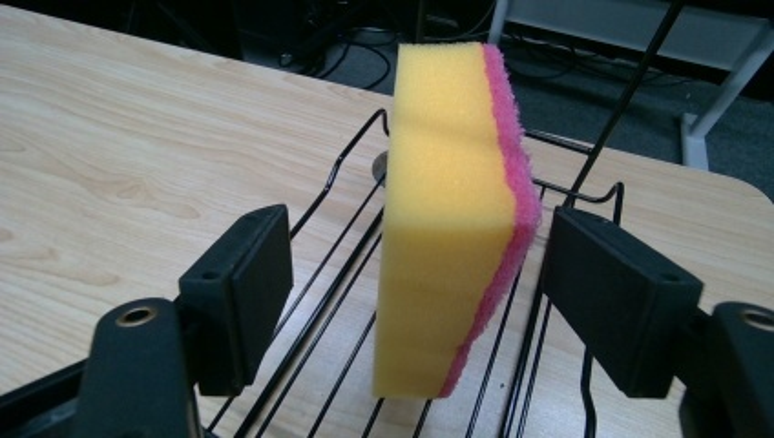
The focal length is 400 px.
| breadth of the yellow sponge | 0.029 m |
| the yellow sponge depth estimate | 0.076 m |
| the yellow sponge longest visible dimension | 0.116 m |
